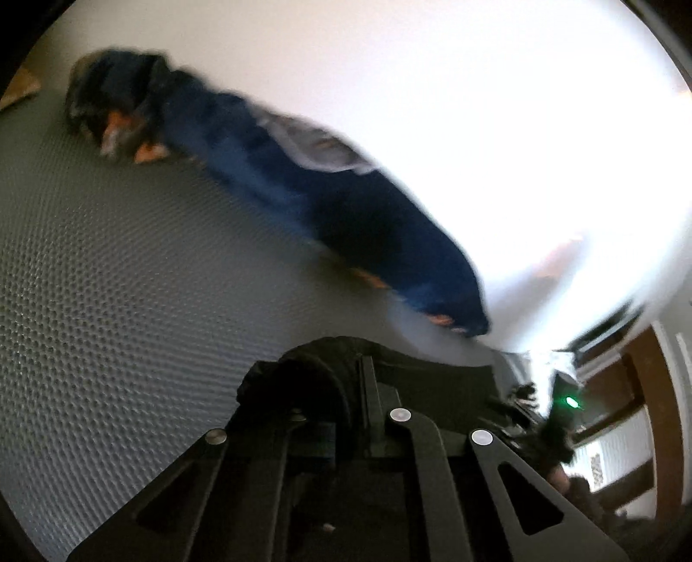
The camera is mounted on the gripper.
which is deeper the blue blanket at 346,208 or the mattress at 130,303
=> The blue blanket.
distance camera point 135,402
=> 10.2 centimeters.
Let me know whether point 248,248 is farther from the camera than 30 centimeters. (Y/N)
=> N.
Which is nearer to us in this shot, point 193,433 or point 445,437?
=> Point 445,437.
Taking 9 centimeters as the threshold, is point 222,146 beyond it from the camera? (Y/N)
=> Y.
